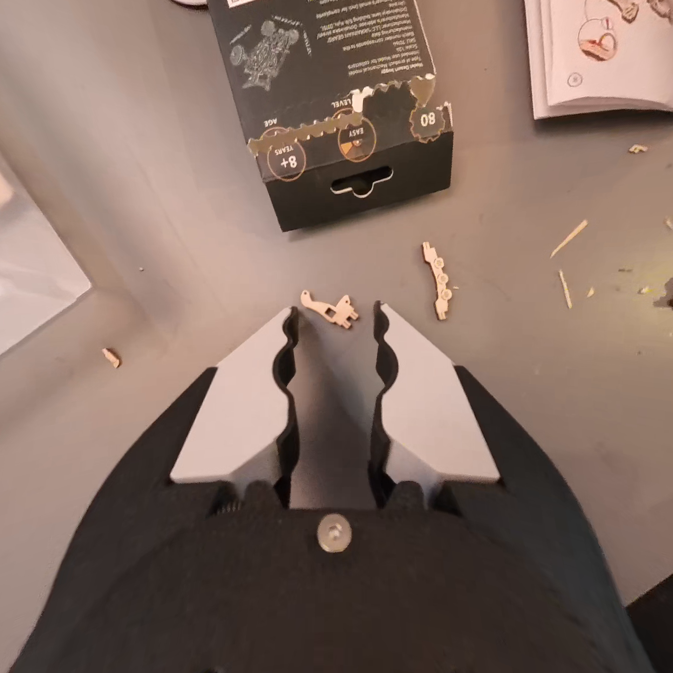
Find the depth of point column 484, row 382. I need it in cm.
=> approx. 15.1 centimetres
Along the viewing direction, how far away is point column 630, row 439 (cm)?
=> approx. 14.8 centimetres
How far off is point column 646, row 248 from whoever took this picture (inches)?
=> approx. 5.9 inches
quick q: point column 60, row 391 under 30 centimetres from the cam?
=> yes
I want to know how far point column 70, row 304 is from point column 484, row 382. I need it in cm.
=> approx. 23.1 centimetres
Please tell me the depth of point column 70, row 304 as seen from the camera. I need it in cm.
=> approx. 15.7 centimetres
